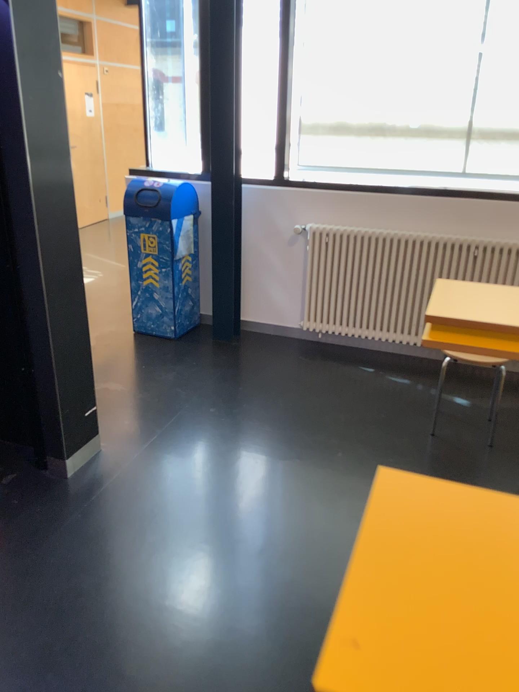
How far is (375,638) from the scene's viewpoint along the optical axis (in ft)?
2.48

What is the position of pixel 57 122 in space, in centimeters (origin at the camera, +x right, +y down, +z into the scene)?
(-75, -81, 213)

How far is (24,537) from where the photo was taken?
2.19 metres

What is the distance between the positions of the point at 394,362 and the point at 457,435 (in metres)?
0.90

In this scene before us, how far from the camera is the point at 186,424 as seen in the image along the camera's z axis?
3021 millimetres

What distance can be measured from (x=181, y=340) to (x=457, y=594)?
3.37m

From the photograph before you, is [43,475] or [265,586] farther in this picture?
[43,475]

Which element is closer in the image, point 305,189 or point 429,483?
point 429,483

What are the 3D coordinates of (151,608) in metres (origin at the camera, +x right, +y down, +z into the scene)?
(-0.35, 0.89, 1.89)

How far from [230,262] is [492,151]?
1.76m

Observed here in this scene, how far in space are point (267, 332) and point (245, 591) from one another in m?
2.44

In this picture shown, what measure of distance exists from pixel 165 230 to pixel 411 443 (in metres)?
2.15

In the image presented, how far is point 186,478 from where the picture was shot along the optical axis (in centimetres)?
258

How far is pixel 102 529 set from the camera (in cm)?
224

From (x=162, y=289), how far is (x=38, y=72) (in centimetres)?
206

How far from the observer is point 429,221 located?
3584 millimetres

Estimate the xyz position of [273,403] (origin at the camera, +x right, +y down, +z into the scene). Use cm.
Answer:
(8, 37, 326)

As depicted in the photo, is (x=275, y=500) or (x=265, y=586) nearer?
(x=265, y=586)

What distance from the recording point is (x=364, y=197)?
12.1 feet

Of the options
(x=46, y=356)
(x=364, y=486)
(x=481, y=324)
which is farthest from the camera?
(x=364, y=486)

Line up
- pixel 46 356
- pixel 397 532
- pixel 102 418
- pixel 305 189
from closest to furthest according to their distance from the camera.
pixel 397 532 → pixel 46 356 → pixel 102 418 → pixel 305 189

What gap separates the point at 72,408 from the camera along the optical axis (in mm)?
2488

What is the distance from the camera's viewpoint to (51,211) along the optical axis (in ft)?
7.22
